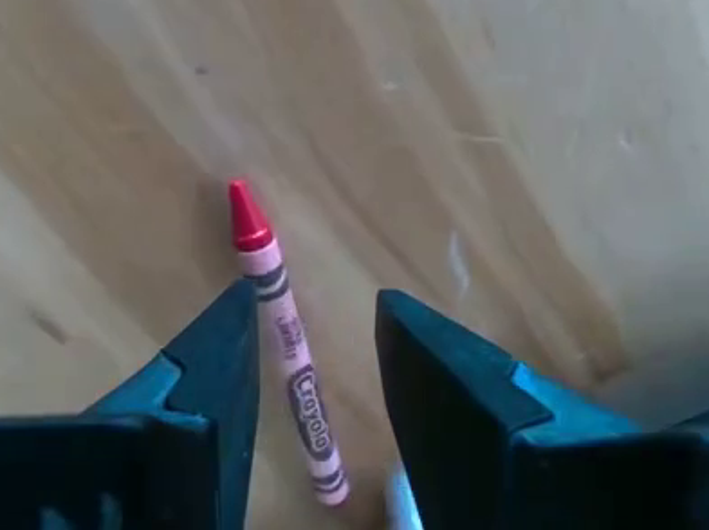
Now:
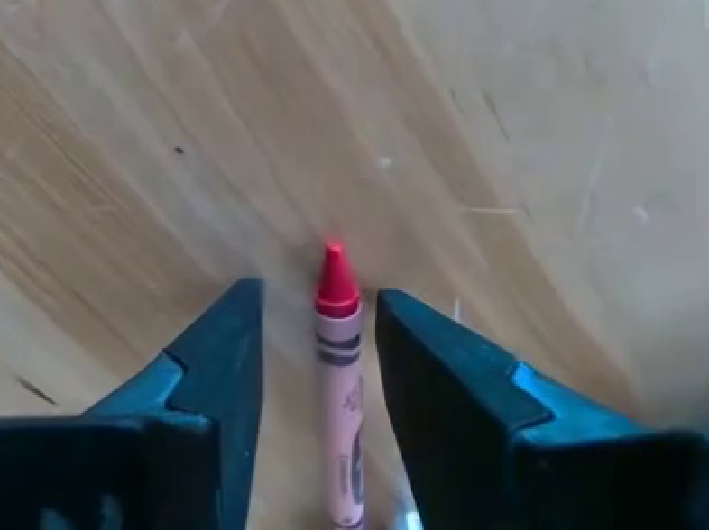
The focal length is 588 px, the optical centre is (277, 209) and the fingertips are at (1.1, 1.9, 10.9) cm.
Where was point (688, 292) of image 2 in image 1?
[670, 232]
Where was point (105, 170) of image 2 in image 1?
[129, 90]
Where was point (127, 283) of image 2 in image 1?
[141, 205]
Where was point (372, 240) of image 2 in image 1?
[375, 167]
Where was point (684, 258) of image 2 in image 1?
[666, 196]
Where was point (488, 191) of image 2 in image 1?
[482, 120]
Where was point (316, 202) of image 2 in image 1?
[325, 127]
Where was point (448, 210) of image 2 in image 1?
[446, 137]
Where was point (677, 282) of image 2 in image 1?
[660, 220]
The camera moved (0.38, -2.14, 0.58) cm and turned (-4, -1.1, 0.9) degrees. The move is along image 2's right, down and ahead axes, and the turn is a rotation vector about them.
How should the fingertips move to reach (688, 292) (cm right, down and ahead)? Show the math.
In image 1: (670, 232)
Lens distortion: small
Corrected for the turn = (670, 232) rotated by (4, 1.1, -0.9) degrees = (687, 185)
Disparity in y = 185 − 292 = -107 px
Pixels from centre = 185 − 209 = -24 px
Depth = (focal length × move down − pixels from centre × move ahead) / disparity = (588 × (-2.14) − (-24) × 0.58) / (-107) = (-1258.32 − (-13.92)) / (-107) = -1244.4 / (-107) = 11.6 cm
Right of the camera = (x − centre x) × depth / focal length = (688 − 277) × 11.6 / 588 = 8.1 cm
Down from the camera = (y − centre y) × depth / focal length = (292 − 209) × 11.6 / 588 = 1.6 cm
Offset = (right, down, depth) − fingertips = (8.1, 1.6, 11.6) − (1.1, 1.9, 10.9) = (7.0, -0.3, 0.7) cm
Would the fingertips close on that exact spot? no
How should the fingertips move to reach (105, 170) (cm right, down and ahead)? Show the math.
In image 1: (129, 90)
Lens distortion: small
Corrected for the turn = (129, 90) rotated by (4, 1.1, -0.9) degrees = (136, 50)
Disparity in y = 50 − 170 = -120 px
Pixels from centre = 50 − 209 = -159 px
Depth = (focal length × move down − pixels from centre × move ahead) / disparity = (588 × (-2.14) − (-159) × 0.58) / (-120) = (-1258.32 − (-92.22)) / (-120) = -1166.1 / (-120) = 9.7 cm
Right of the camera = (x − centre x) × depth / focal length = (105 − 277) × 9.7 / 588 = -2.8 cm
Down from the camera = (y − centre y) × depth / focal length = (170 − 209) × 9.7 / 588 = -0.6 cm
Offset = (right, down, depth) − fingertips = (-2.8, -0.6, 9.7) − (1.1, 1.9, 10.9) = (-3.9, -2.5, -1.2) cm
Would the fingertips close on that exact spot? no
